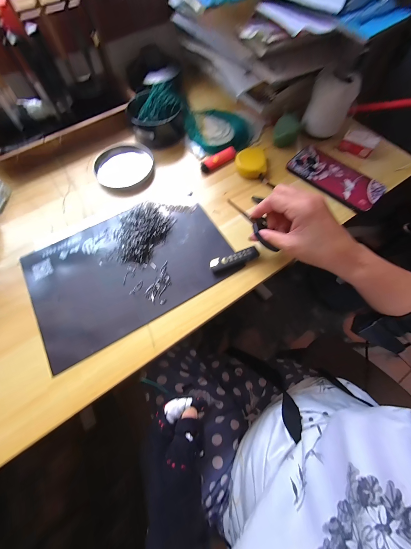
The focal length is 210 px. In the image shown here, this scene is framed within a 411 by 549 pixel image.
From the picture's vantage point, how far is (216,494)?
1.287 ft

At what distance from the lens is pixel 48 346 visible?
28.9cm

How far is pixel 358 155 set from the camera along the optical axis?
42.4cm

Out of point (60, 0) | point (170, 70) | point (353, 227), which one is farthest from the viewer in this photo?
point (353, 227)

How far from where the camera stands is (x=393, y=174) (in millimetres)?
418

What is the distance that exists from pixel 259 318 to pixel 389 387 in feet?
1.89

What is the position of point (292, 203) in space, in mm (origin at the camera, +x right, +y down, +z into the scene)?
(104, -85, 256)

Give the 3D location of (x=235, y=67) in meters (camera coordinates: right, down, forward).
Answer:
(0.057, -0.397, 0.411)

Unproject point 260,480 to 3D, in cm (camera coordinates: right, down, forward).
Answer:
(8.8, 32.9, 34.2)

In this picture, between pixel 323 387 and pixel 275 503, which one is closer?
pixel 275 503

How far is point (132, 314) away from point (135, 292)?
3.2 centimetres

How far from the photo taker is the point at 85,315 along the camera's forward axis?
30.6cm

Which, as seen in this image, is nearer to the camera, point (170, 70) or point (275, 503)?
point (275, 503)

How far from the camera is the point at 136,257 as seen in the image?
0.33 m

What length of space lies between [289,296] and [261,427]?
833 mm

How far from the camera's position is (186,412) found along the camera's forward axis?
0.25 metres

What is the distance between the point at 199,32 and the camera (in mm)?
427

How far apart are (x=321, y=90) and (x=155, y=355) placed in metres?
0.53

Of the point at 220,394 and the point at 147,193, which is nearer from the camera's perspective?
the point at 147,193

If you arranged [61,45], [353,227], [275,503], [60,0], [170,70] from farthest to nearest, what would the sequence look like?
1. [353,227]
2. [170,70]
3. [61,45]
4. [60,0]
5. [275,503]

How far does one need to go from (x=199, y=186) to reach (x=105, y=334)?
0.30 meters

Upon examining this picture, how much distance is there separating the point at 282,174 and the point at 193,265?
249mm

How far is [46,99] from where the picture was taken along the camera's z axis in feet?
1.36
